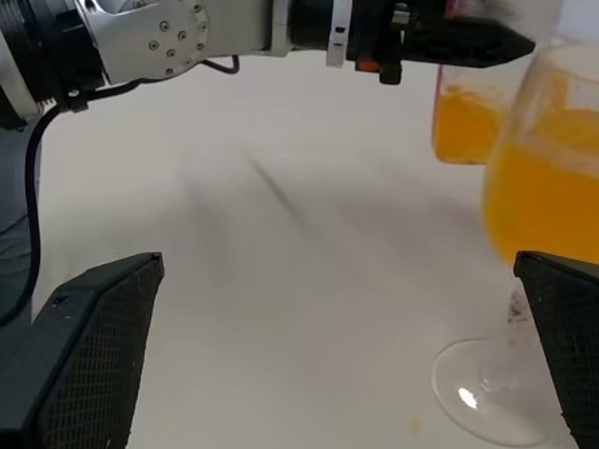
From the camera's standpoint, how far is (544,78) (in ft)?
0.632

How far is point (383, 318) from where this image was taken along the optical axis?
12.76 inches

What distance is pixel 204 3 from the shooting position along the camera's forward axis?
0.296 meters

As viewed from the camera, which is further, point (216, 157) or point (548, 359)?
point (216, 157)

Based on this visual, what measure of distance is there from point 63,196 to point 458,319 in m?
0.312

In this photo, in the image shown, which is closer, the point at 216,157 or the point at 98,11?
the point at 98,11

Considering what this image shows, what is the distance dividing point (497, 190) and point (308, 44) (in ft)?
0.562

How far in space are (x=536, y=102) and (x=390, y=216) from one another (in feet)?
0.738

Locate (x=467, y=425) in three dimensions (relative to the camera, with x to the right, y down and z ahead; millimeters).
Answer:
(84, 101, 266)

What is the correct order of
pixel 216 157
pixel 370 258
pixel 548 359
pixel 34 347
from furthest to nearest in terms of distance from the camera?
1. pixel 216 157
2. pixel 370 258
3. pixel 548 359
4. pixel 34 347

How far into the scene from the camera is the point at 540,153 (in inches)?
7.56

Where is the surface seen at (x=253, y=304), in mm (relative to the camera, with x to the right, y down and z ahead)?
(-28, 50, 328)

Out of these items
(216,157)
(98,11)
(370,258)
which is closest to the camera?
(98,11)

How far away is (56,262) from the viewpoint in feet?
1.156

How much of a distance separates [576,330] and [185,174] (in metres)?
0.402

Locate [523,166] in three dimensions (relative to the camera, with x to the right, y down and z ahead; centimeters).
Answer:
(8.3, -2.2, 19.8)

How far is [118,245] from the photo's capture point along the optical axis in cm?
37.0

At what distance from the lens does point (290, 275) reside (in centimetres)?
35.3

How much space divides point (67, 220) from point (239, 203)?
0.428 ft

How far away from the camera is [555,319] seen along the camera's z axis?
92 mm

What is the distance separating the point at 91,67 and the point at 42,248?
0.139m

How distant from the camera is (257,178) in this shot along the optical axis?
0.453m

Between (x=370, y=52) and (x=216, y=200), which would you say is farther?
(x=216, y=200)
